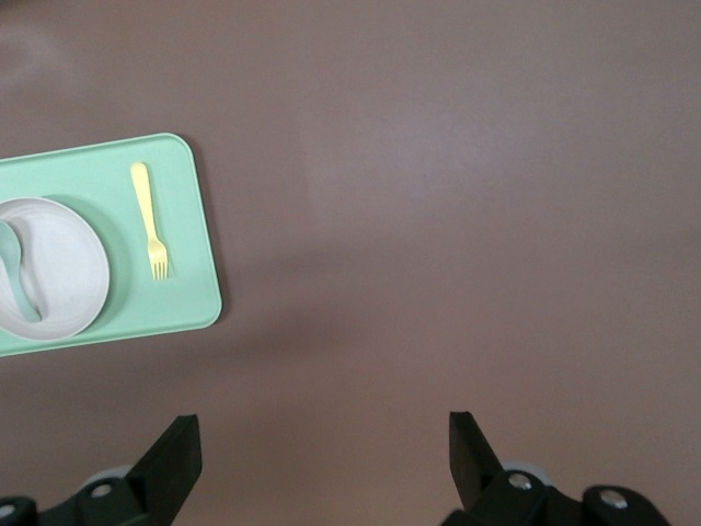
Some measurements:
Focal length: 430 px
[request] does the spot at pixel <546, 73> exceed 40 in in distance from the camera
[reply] No.
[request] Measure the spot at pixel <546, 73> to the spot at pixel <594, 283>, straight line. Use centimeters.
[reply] About 28.2 cm.
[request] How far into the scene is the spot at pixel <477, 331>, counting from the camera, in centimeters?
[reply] About 58.6 cm.
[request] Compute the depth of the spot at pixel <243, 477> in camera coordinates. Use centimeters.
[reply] About 63.2 cm.
